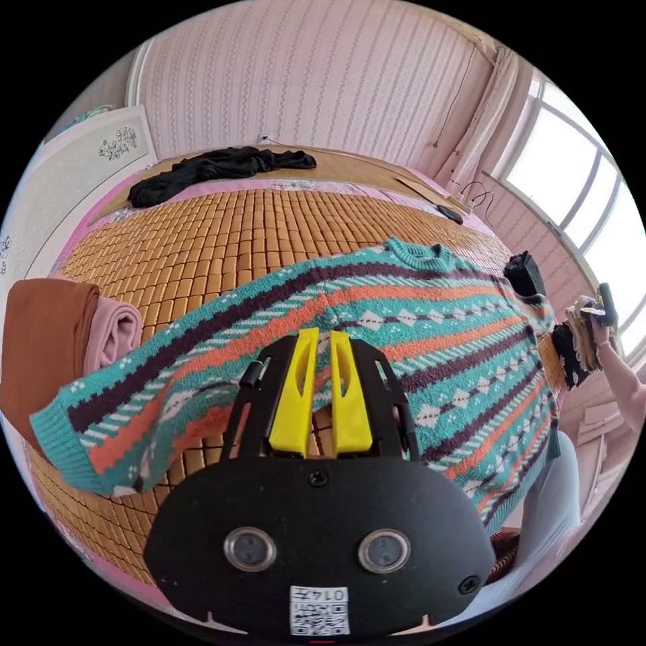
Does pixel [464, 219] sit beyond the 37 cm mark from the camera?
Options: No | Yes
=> Yes
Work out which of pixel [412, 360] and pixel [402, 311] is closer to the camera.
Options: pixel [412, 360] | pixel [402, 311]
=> pixel [412, 360]
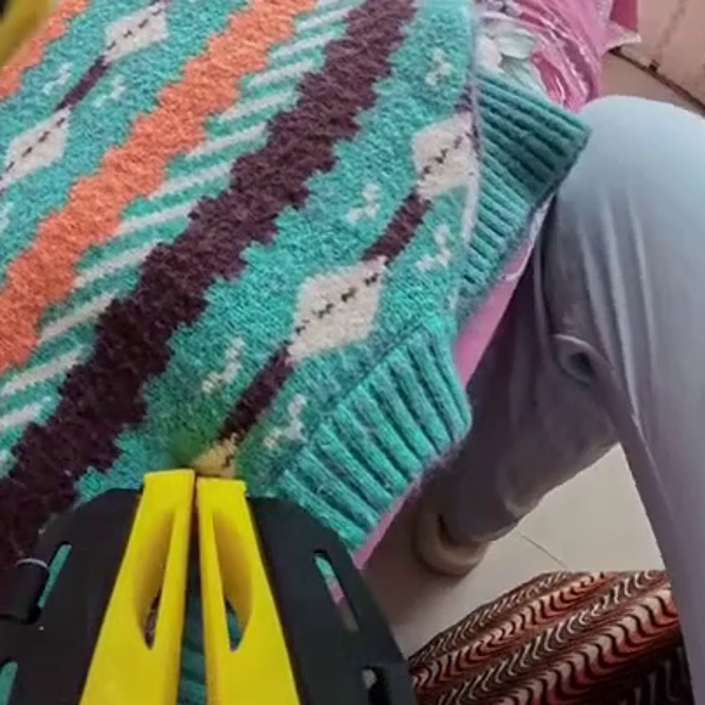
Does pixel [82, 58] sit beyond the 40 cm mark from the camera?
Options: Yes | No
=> No
